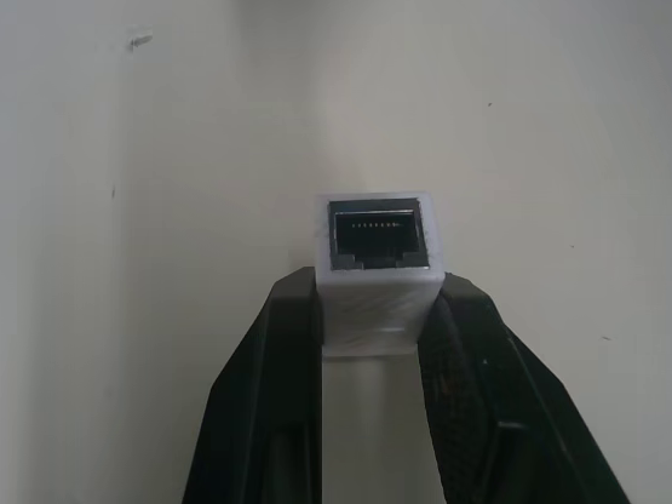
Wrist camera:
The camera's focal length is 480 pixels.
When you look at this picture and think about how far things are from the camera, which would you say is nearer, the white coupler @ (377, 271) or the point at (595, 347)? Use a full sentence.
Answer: The nearer to the camera, of the white coupler @ (377, 271) and the point at (595, 347), is the white coupler @ (377, 271).
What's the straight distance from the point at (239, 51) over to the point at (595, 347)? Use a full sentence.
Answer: As the crow flies, the point at (239, 51) to the point at (595, 347) is 117 mm.
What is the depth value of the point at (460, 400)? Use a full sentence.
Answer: The estimated depth of the point at (460, 400) from the camera is 69 mm.
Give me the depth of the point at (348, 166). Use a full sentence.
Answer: From the viewpoint of this photo, the point at (348, 166) is 121 mm away.
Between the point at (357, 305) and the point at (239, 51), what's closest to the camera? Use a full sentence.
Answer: Of the point at (357, 305) and the point at (239, 51), the camera is closer to the point at (357, 305).
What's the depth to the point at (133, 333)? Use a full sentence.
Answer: The point at (133, 333) lies at roughly 102 mm from the camera.
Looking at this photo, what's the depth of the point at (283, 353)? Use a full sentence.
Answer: The depth of the point at (283, 353) is 68 mm.
